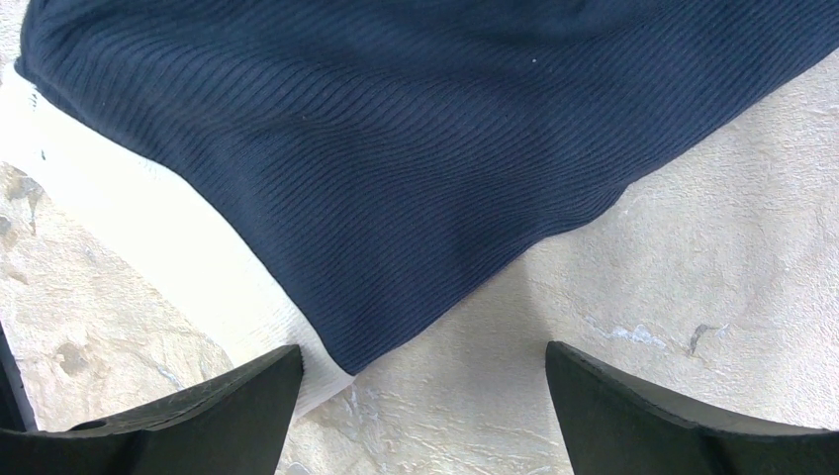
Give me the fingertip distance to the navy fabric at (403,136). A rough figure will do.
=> 7 cm
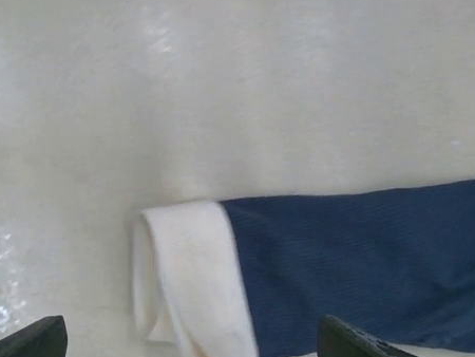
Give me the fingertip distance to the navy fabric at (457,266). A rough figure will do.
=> 15 cm
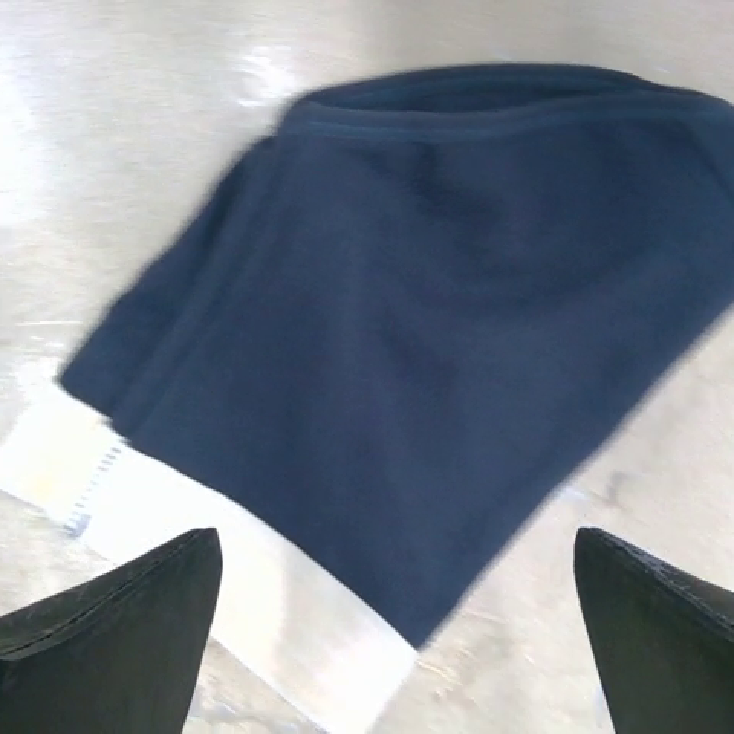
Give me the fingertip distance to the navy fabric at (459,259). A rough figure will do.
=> 10 cm
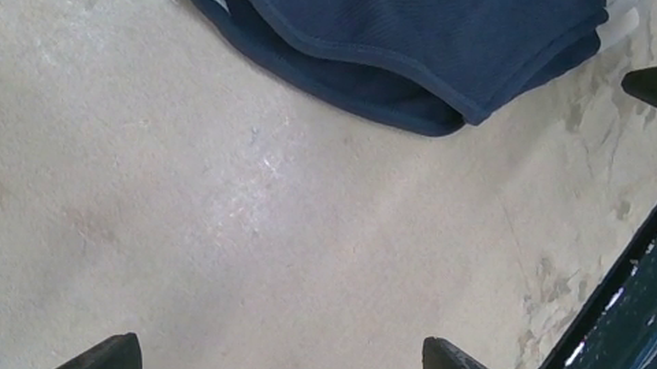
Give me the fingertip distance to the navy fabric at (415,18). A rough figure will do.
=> 17 cm
